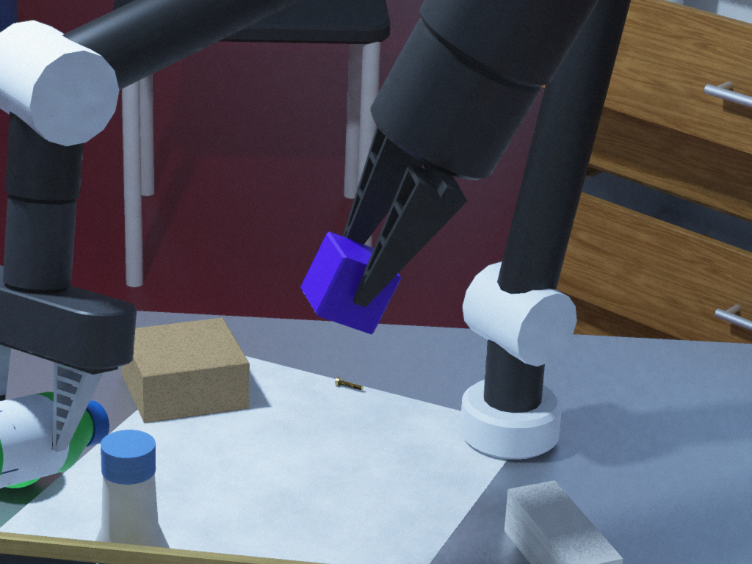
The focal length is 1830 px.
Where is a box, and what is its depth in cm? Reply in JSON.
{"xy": [187, 371], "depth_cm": 146.8}
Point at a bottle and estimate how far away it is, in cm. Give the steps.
Pixel: (36, 438)
Opposite edges: (41, 393), (58, 472)
Apparent span = √((58 − 41)² + (472 − 393)²) = 81 px
Real span ≈ 5.2 cm
Distance from the camera = focal length × real span ÷ apparent span = 1830 × 5.2 ÷ 81 = 117.5 cm
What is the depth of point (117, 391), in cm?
152.1
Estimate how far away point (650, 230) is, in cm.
225.0
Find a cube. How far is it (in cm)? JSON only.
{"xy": [342, 284], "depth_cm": 89.7}
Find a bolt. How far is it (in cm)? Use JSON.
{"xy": [341, 382], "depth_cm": 154.0}
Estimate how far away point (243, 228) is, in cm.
327.4
